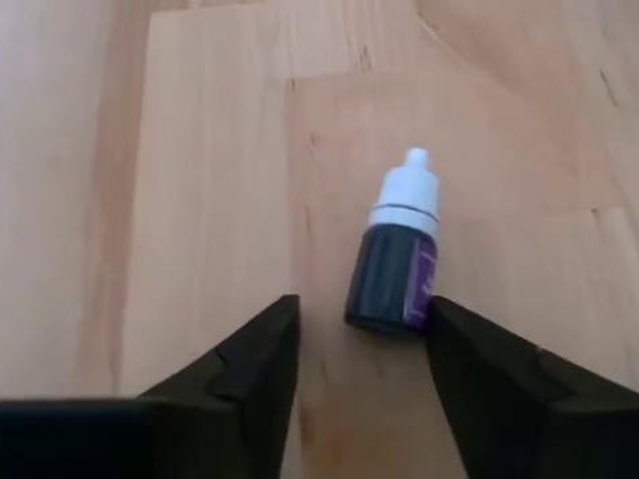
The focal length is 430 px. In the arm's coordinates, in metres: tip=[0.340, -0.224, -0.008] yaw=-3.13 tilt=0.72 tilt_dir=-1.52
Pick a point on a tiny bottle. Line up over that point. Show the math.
Tiny bottle: at (400, 260)
Spot straight below the gripper: (365, 318)
Offset right in the picture: about 0.007 m
Offset up in the picture: about 0.009 m
Picture right, in the arm's axes = (cos(yaw), sin(yaw)) = (cos(-3.13), sin(-3.13)) = (-1.000, -0.012)
Picture up, in the arm's axes = (-sin(yaw), cos(yaw)) = (0.012, -1.000)
Move = offset right * picture right + offset up * picture up = 0.007 * (-1.000, -0.012) + 0.009 * (0.012, -1.000) = (-0.007, -0.009) m
Target = tip + move = (0.340, -0.224) + (-0.007, -0.009) = (0.333, -0.233) m
Length of the move = sqrt((-0.007)^2 + (-0.009)^2) = 0.011 m
Already lined up (within 0.02 m)? 0.011 < 0.02, so yes
